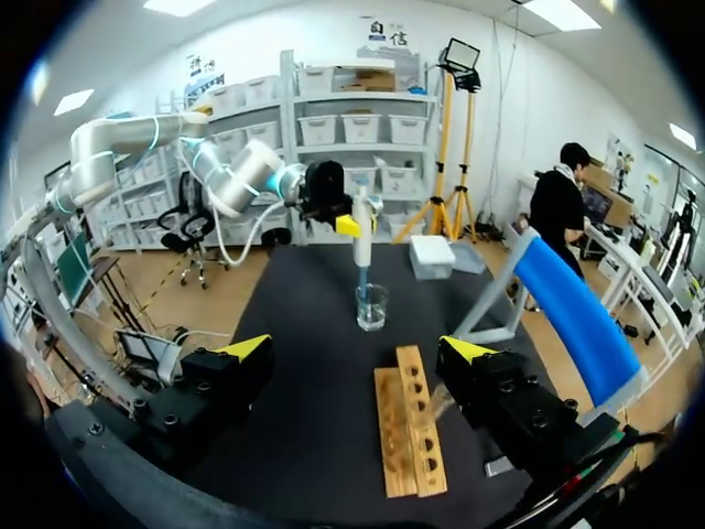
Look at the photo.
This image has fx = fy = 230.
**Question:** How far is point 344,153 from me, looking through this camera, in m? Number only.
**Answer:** 2.00

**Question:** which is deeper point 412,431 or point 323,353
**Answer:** point 323,353

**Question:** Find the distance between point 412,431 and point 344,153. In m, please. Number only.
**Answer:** 2.13

